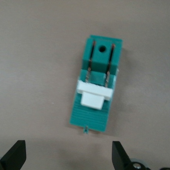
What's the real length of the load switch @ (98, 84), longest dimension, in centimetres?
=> 11.4 cm.
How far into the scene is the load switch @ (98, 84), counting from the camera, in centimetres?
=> 17.6 cm.
